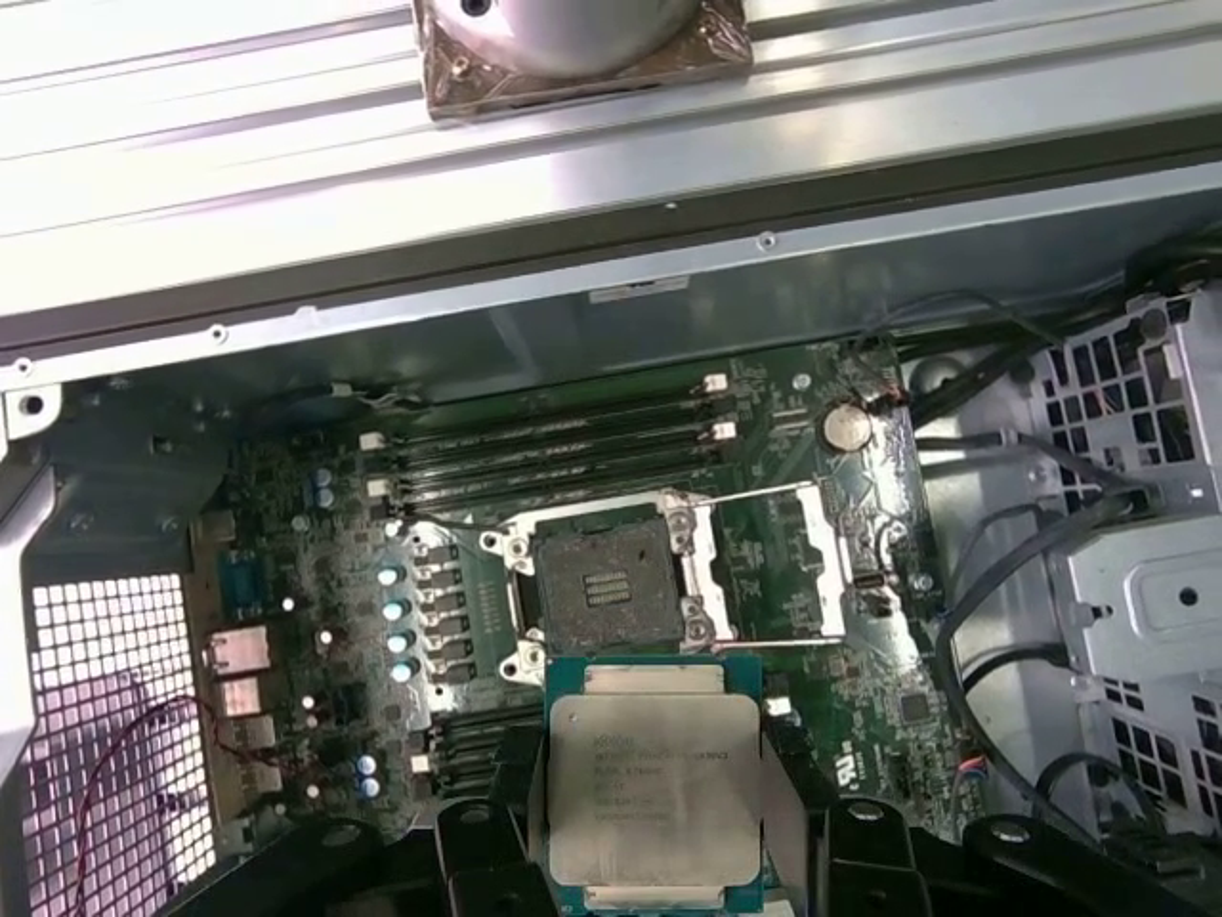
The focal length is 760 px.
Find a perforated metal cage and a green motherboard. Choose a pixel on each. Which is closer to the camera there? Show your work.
Perforated metal cage: at (111, 648), depth ≈ 25.0 cm
Green motherboard: at (728, 505), depth ≈ 32.9 cm
Comparison: 25.0 < 32.9
Answer: perforated metal cage
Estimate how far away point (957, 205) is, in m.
0.185
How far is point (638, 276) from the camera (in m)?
0.186
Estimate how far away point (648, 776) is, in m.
0.154
